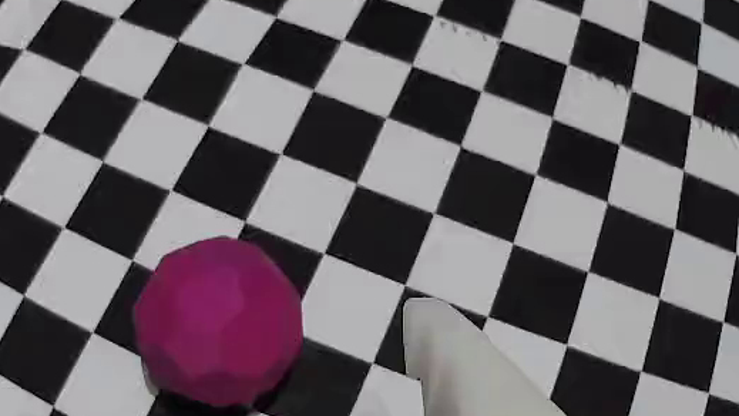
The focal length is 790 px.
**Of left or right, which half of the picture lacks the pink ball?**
right

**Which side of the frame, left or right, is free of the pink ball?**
right

